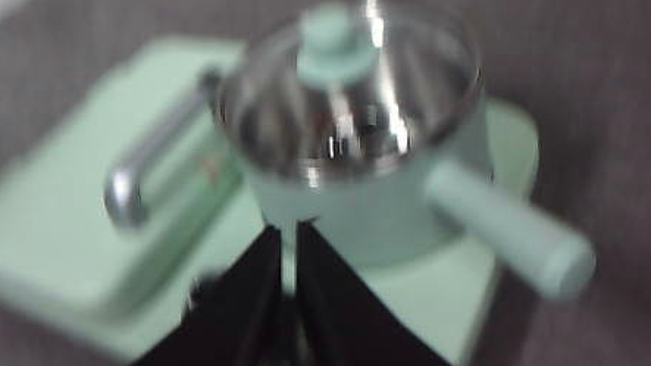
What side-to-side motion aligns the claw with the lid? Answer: right by 3.6 cm
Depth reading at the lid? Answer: 36.8 cm
